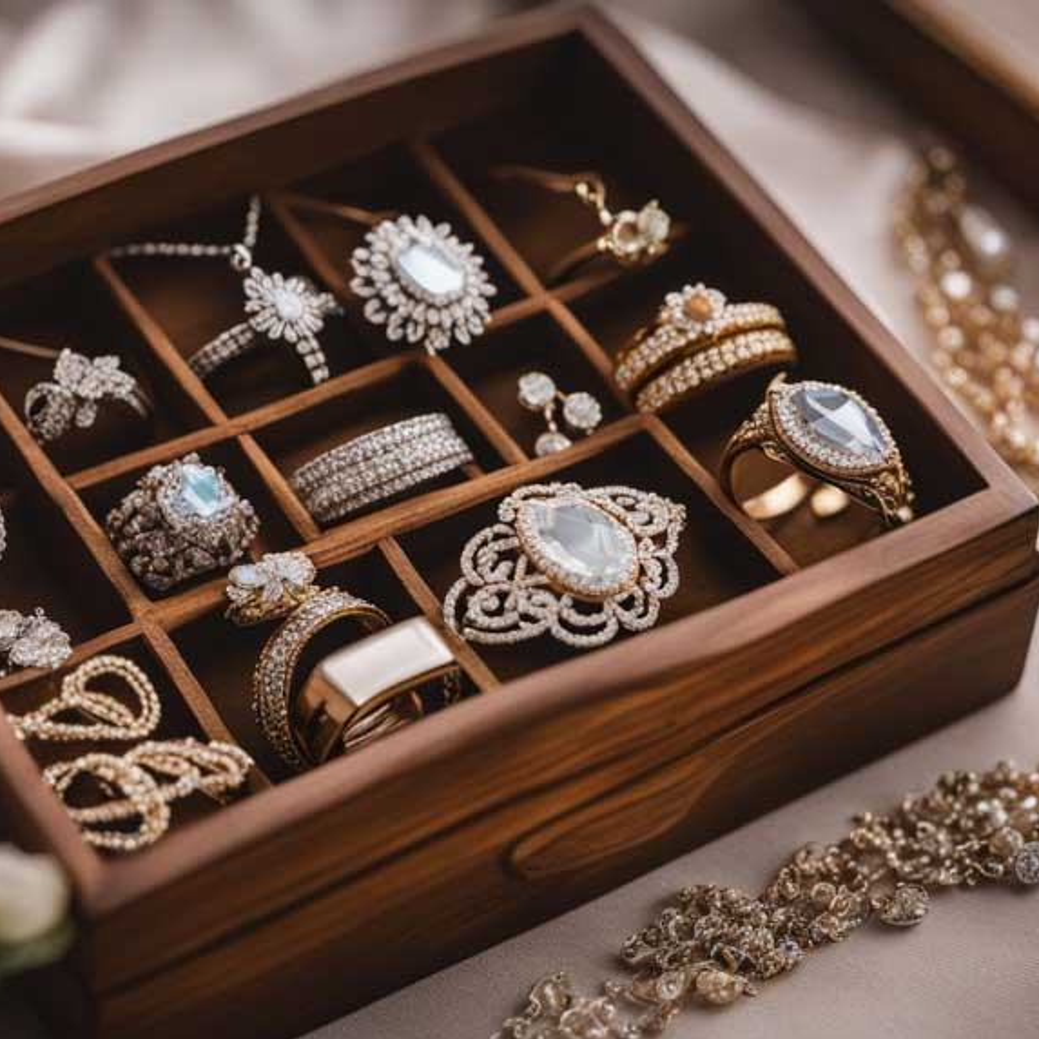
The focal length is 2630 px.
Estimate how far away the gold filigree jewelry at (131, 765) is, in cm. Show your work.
Endpoints: (60, 677), (166, 833)
Real size ≈ 2.2 cm
Size in pixels = sqrt((166 - 60)^2 + (833 - 677)^2) = 189 px
Distance = focal length * real size / size in pixels = 2630 * 2.2 / 189 = 30.6 cm
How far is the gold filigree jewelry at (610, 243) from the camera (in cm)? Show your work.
Endpoints: (495, 172), (675, 235)
Real size ≈ 2.6 cm
Size in pixels = sqrt((675 - 495)^2 + (235 - 172)^2) = 191 px
Distance = focal length * real size / size in pixels = 2630 * 2.6 / 191 = 35.8 cm
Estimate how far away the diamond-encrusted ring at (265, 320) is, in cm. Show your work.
Endpoints: (191, 360), (327, 360)
Real size ≈ 1.8 cm
Size in pixels = 327 - 191 = 136 px
Distance = focal length * real size / size in pixels = 2630 * 1.8 / 136 = 34.8 cm
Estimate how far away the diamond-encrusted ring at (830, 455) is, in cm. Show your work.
Endpoints: (722, 459), (914, 496)
Real size ≈ 2.5 cm
Size in pixels = sqrt((914 - 722)^2 + (496 - 459)^2) = 196 px
Distance = focal length * real size / size in pixels = 2630 * 2.5 / 196 = 33.5 cm
